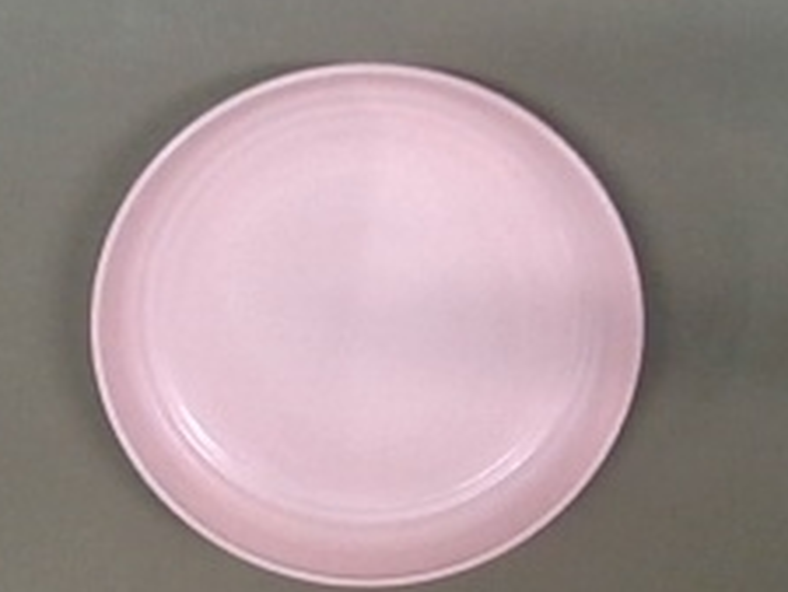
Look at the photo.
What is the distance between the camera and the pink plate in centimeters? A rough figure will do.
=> 51 centimeters.
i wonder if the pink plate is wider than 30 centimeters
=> No.
